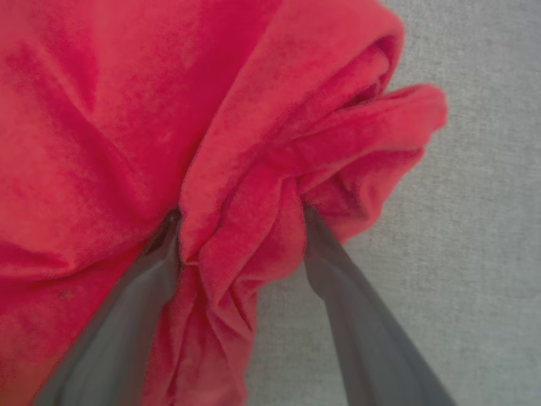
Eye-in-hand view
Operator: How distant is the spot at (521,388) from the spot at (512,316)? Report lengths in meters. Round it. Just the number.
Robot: 0.03
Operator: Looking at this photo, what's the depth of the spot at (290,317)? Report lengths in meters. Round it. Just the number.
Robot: 0.10
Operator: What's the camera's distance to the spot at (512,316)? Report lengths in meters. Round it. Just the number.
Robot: 0.11
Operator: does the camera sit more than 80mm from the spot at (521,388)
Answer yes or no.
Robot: yes
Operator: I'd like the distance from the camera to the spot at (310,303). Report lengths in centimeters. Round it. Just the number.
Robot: 10
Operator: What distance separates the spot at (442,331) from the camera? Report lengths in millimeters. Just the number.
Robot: 106
